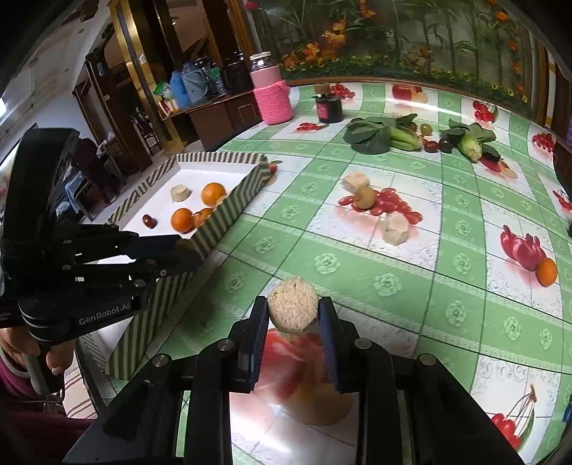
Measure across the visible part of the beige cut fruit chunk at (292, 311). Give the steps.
True size ~ 3.3 cm
Endpoints: (291, 334), (294, 276)
Apparent size = sqrt((294 - 291)**2 + (334 - 276)**2) = 58 px
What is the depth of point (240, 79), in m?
1.11
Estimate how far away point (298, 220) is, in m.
0.24
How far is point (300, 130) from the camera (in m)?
0.41
